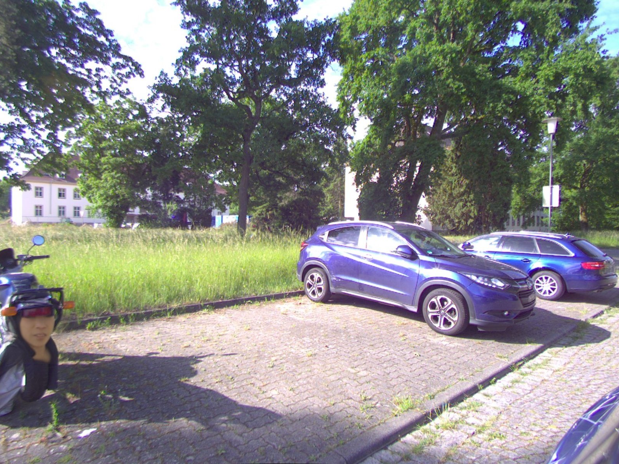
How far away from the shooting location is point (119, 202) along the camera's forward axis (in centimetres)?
4583

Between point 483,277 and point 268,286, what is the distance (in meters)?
4.19

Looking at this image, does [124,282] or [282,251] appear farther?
[282,251]

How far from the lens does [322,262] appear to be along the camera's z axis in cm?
744

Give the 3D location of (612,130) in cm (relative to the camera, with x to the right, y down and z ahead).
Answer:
(3577, -1152, 4788)

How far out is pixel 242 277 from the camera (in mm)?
8155

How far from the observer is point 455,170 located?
4603 centimetres

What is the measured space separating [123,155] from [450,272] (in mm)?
45679

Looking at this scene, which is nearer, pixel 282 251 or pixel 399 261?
pixel 399 261

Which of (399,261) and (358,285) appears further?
(358,285)

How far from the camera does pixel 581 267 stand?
8.57 m

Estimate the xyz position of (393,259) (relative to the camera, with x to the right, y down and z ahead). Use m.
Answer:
(1.36, 0.44, 6.37)

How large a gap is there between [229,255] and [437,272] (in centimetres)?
467

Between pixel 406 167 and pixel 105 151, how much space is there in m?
40.9

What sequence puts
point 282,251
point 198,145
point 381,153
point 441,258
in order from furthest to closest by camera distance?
1. point 381,153
2. point 198,145
3. point 282,251
4. point 441,258

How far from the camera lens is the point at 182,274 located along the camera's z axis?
7167mm

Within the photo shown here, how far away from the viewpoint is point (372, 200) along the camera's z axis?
28.7 m

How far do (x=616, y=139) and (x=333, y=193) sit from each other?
129ft

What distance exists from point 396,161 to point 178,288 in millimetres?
21152

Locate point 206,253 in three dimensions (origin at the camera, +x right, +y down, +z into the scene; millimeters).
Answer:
(-2379, 491, 8770)

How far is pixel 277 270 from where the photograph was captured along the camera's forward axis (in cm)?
883

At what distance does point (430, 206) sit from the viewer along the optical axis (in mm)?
47669

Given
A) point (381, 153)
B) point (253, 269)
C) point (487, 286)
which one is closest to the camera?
point (487, 286)
